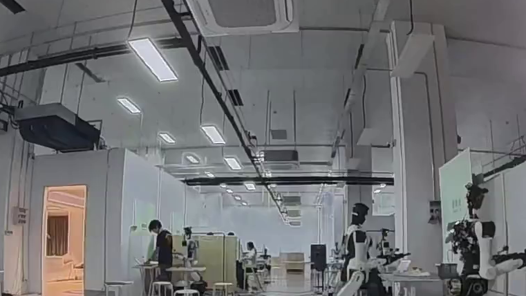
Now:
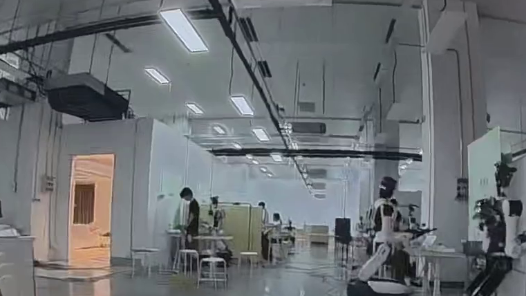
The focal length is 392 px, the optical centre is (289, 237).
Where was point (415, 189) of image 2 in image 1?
[388, 213]
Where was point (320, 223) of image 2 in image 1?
[295, 250]
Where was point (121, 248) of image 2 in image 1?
[95, 281]
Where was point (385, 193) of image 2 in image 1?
[357, 219]
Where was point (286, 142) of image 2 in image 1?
[259, 171]
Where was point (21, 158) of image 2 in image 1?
out of view
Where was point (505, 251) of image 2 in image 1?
[480, 273]
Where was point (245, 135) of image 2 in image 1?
[218, 164]
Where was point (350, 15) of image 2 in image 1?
[319, 41]
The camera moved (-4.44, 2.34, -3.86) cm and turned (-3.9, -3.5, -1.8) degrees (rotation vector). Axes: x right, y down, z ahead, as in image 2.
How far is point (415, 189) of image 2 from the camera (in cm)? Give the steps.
Same point in image 1: (388, 213)
Lens distortion: small
With the camera's turn undone = (388, 213) rotated by (3.9, 3.5, 1.8) degrees = (416, 189)
Parallax in x = 416 - 415 = 1 px, too small to triangulate
Depth ≈ 759.5 cm
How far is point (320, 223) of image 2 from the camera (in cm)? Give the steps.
Same point in image 1: (295, 250)
Lens distortion: small
With the camera's turn undone = (295, 250) rotated by (3.9, 3.5, 1.8) degrees = (319, 224)
Parallax in x = 319 - 320 = -1 px, too small to triangulate
Depth ≈ 763.4 cm
